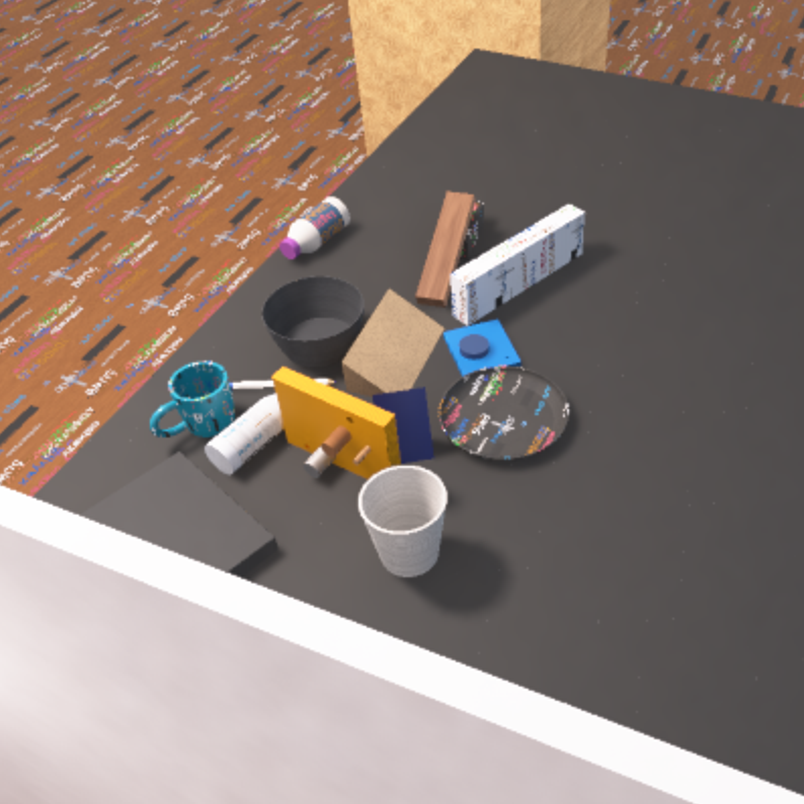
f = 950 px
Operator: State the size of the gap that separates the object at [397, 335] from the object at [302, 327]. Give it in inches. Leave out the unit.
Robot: 0.4
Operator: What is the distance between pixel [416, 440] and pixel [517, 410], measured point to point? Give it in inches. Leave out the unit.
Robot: 5.7
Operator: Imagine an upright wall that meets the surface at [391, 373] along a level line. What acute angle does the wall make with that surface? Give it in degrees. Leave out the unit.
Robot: 57
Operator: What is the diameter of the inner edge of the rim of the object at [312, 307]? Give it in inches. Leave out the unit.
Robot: 5.2
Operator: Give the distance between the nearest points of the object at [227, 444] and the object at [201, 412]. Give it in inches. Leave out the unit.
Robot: 0.8
